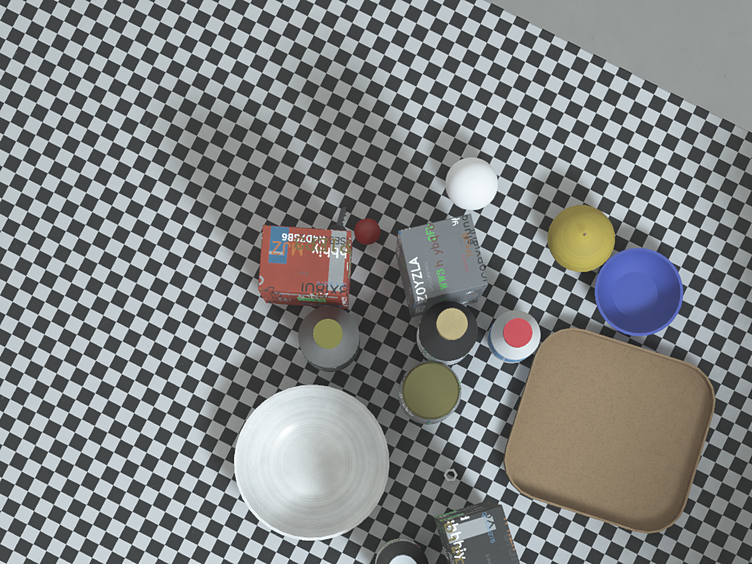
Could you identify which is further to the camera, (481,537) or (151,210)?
(151,210)

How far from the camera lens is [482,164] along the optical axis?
85.52 inches

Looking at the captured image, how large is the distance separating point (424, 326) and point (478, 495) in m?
0.238

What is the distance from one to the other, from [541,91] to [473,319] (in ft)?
1.020

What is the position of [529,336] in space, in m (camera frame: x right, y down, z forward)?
(0.158, 0.056, 2.097)

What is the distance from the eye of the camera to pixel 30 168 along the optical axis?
221.8 cm

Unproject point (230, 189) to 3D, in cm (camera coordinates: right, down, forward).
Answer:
(-15.9, -10.1, 221.6)

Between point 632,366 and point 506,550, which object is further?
point 632,366

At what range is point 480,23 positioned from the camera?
2235 millimetres

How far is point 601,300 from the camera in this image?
86.02 inches

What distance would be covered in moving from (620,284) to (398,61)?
0.344 meters

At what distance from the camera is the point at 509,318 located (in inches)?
83.39

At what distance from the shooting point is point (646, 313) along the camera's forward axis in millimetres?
2201

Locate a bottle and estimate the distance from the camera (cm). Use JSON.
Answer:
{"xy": [513, 336], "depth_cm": 209.7}

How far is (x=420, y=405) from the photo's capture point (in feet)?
6.838

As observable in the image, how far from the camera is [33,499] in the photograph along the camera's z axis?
7.163ft

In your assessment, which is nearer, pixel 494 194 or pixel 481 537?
pixel 481 537

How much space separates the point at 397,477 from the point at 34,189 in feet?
1.654
